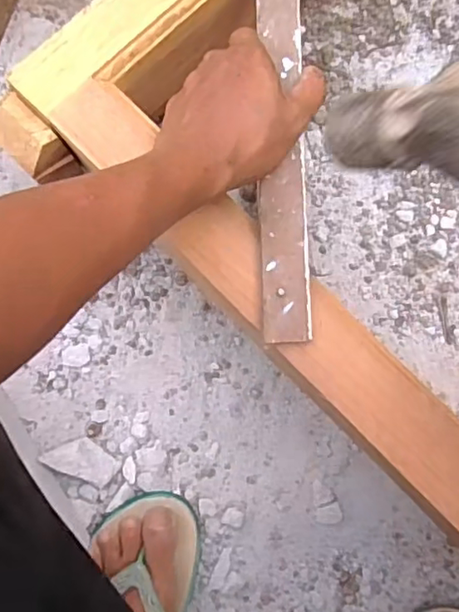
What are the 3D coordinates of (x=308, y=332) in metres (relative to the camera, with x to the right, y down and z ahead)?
(0.052, 0.017, 0.397)

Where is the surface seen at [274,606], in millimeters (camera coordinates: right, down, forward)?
(43, 279, 579)

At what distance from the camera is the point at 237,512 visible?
1.866ft

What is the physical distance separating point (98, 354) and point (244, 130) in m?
0.310

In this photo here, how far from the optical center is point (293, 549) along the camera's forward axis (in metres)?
0.579

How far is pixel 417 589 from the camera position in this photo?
0.568 m

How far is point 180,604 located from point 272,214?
373mm

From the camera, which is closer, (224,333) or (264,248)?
(264,248)

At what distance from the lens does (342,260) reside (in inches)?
22.77

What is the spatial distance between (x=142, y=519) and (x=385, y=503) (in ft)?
0.740

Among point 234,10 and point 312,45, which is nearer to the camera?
point 234,10

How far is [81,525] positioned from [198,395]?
16.1 centimetres

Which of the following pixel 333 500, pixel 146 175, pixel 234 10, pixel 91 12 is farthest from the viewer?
pixel 333 500

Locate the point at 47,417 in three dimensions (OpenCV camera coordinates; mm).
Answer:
(-174, 105, 587)

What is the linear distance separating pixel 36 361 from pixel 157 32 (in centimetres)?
32.9

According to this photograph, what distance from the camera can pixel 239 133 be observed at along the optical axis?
355mm

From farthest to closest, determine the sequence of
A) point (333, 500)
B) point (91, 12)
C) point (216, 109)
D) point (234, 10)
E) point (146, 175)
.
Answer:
point (333, 500) > point (234, 10) > point (91, 12) > point (216, 109) > point (146, 175)

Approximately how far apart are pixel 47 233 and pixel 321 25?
0.453m

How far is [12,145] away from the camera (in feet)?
1.458

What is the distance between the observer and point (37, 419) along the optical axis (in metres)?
0.585

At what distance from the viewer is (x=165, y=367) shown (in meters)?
0.587

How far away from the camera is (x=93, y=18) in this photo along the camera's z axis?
1.397 feet
